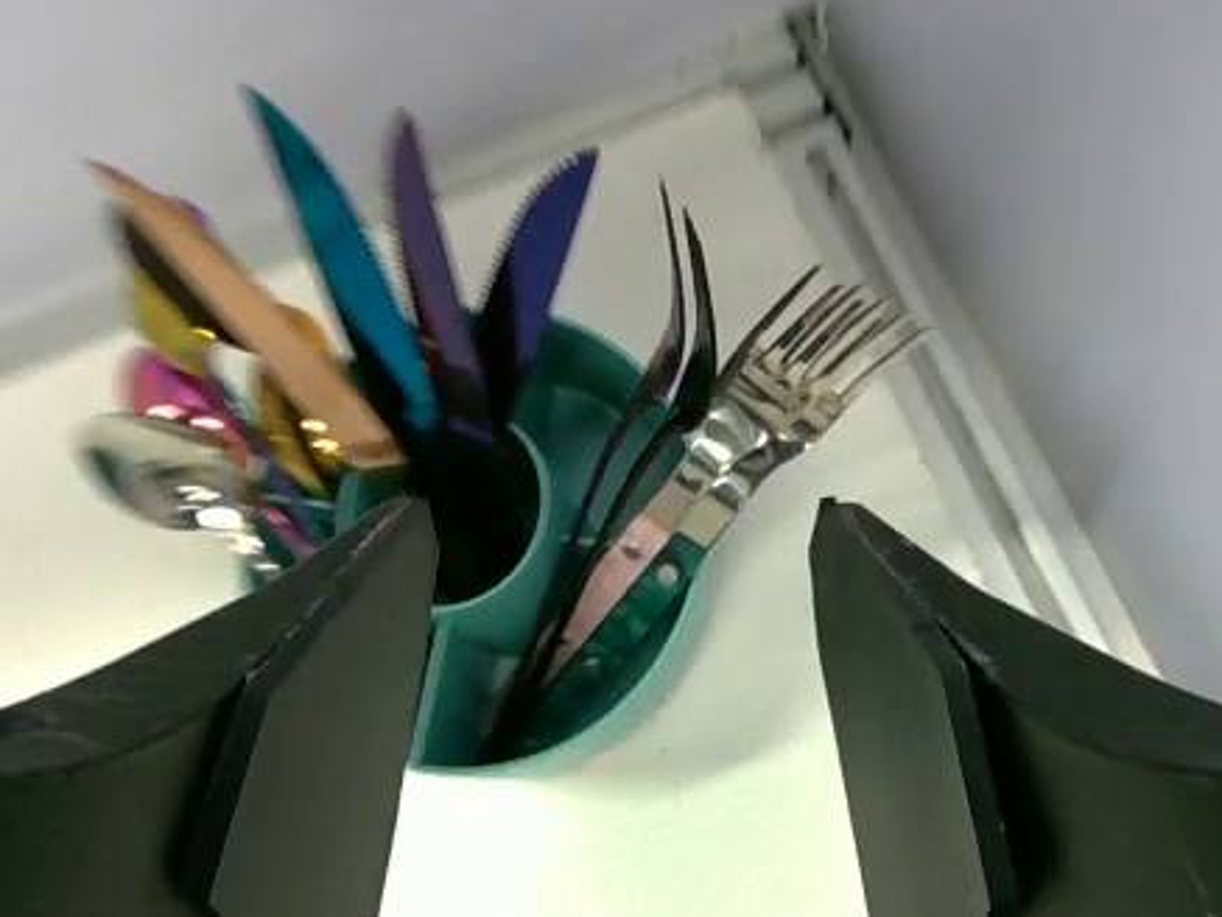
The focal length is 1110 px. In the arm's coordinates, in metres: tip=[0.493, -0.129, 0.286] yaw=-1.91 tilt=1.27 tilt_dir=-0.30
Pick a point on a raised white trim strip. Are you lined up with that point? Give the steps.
Raised white trim strip: at (907, 236)
Where the gripper would land if lowered straight down: (726, 732)
Error right in the image: about 0.087 m
Error up in the image: about 0.212 m
Image right, in the arm's axes = (cos(yaw), sin(yaw)) = (cos(-1.91), sin(-1.91)) = (-0.333, -0.943)
Image up, in the arm's axes = (-sin(yaw), cos(yaw)) = (0.943, -0.333)
Move = error right * image right + error up * image up = 0.087 * (-0.333, -0.943) + 0.212 * (0.943, -0.333) = (0.171, -0.153) m
Target = tip + move = (0.493, -0.129) + (0.171, -0.153) = (0.664, -0.282) m
Distance to move = sqrt(0.171^2 + (-0.153)^2) = 0.229 m
Lined up (within 0.02 m)? 0.229 >= 0.02, so no
